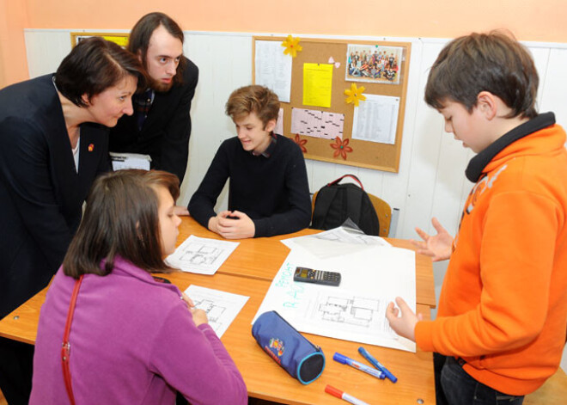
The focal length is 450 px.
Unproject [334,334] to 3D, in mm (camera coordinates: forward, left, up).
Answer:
(1271, -144, -373)

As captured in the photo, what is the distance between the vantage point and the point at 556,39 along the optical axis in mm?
2027

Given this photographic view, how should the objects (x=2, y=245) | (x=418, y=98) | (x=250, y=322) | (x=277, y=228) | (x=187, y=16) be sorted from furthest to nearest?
(x=187, y=16) > (x=418, y=98) > (x=277, y=228) > (x=2, y=245) > (x=250, y=322)

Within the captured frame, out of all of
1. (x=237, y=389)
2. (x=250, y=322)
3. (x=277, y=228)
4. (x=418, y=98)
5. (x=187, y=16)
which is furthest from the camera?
(x=187, y=16)

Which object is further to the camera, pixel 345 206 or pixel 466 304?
pixel 345 206

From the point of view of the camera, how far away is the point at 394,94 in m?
2.33

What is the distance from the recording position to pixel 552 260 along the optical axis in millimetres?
892

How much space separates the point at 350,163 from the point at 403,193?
34 cm

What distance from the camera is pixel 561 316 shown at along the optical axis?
3.35 feet

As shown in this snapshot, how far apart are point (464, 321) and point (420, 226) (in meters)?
1.63

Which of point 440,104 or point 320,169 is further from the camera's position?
point 320,169

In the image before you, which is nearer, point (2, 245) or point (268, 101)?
point (2, 245)

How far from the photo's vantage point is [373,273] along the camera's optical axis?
1.60 meters

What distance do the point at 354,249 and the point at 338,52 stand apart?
3.74ft

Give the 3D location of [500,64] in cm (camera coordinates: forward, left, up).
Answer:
(93, -45, 28)

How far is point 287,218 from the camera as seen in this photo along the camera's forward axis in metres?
1.96

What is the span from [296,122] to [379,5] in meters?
0.75

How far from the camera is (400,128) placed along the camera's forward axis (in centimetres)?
238

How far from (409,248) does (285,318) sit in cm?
71

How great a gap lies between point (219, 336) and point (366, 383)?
1.37 feet

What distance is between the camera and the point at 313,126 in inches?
101

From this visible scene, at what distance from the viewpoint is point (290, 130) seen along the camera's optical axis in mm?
2637

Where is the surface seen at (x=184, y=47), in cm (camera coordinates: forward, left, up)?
(274, 60, 94)
